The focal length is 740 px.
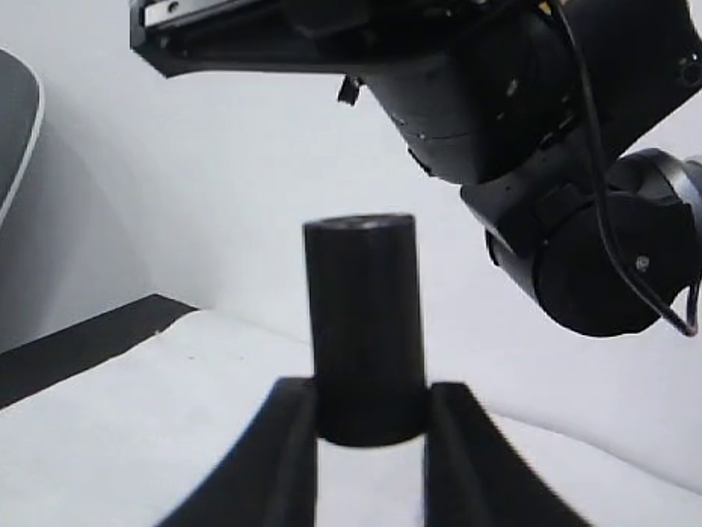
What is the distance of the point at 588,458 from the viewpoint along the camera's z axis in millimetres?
716

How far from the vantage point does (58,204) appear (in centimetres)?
88.2

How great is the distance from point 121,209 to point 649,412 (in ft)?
1.955

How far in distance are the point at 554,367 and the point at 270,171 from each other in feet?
1.128

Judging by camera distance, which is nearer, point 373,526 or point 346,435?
point 346,435

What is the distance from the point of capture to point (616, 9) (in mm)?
257

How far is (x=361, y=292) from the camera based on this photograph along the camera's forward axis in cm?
11.0

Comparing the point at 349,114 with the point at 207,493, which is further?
the point at 349,114

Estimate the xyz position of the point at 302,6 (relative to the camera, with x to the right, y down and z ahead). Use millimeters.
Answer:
(-12, -65, 185)

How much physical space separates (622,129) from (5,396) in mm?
550

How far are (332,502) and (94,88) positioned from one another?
0.512 m

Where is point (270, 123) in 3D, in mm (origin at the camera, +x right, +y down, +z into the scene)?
(-82, -143, 753)

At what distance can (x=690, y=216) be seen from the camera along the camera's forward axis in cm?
27.1

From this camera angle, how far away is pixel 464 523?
86 millimetres

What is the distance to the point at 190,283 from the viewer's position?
856 millimetres

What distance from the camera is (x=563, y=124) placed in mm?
271

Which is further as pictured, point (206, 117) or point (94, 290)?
point (94, 290)

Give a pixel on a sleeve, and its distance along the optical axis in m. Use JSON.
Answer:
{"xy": [360, 299], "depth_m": 0.110}
